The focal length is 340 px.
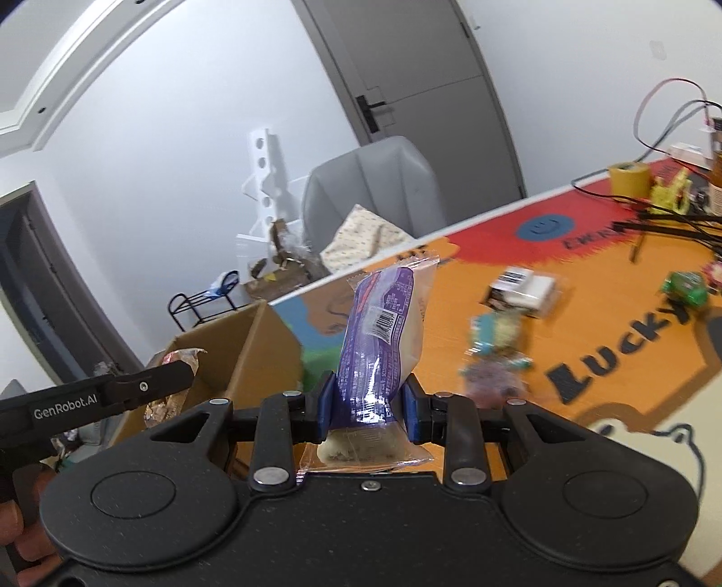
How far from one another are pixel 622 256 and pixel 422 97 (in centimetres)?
173.5

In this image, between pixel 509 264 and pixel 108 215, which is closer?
pixel 509 264

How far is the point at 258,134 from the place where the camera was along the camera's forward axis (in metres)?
1.723

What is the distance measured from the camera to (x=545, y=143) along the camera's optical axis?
1.357 m

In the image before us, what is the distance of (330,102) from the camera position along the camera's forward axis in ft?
5.521

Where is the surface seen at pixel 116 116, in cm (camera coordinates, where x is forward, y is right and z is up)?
(158.8, -177.4, 126.2)

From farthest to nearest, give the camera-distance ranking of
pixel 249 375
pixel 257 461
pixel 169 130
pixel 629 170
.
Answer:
1. pixel 169 130
2. pixel 629 170
3. pixel 249 375
4. pixel 257 461

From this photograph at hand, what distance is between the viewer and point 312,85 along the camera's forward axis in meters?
1.629

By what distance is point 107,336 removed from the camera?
2192 millimetres

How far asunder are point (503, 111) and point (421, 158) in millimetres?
1123

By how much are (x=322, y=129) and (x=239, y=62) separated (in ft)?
2.265

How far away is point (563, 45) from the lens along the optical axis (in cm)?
79.8

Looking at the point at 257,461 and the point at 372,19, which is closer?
the point at 257,461

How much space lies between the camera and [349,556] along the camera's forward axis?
0.038 m

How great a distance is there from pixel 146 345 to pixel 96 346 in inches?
19.40

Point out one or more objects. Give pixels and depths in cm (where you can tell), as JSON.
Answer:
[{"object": "green packet", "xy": [684, 286]}, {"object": "purple-and-white wrapped snack", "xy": [384, 334], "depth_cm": 13.9}, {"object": "small dark-and-white packet", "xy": [524, 289], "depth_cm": 32.2}]

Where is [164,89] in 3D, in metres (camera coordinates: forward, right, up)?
(1.551, -1.322, 1.336)

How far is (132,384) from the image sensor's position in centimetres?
11.9
